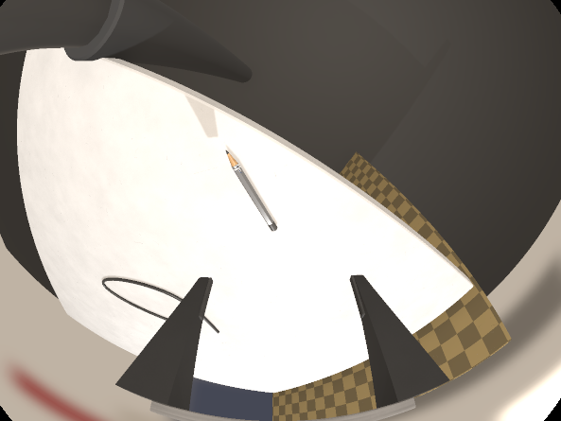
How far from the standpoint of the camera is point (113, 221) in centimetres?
20.9

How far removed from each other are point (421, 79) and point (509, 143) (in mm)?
1175

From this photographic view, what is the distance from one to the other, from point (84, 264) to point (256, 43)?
1082 millimetres

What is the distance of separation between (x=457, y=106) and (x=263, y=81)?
1.219 metres

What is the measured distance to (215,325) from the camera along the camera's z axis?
1.066ft

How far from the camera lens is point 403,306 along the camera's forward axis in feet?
1.014

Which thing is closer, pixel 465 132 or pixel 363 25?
pixel 363 25

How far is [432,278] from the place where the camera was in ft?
0.898

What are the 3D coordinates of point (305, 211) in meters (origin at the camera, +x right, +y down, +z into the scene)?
(0.024, 0.001, 0.203)

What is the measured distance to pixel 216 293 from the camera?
0.272 meters

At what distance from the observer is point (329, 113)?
3.264ft

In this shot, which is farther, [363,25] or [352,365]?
[363,25]

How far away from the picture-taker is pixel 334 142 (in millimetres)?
1078

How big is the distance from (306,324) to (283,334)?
0.178ft

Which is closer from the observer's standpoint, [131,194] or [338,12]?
[131,194]

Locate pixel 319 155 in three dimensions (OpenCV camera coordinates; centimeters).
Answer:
(21.1, -29.8, 111.7)

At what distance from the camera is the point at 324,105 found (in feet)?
3.197
